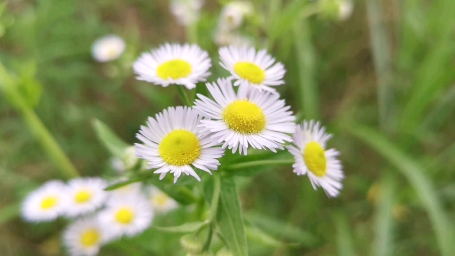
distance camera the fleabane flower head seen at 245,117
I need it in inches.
3.4 inches
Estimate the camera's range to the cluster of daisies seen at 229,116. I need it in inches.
3.4 inches
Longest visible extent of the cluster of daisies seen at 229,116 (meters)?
0.037 meters
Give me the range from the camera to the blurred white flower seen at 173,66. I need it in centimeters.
9.5 centimeters
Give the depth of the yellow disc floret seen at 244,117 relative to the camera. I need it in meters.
0.086 meters
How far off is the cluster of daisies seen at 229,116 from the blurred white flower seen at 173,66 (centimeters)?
1.6 centimeters
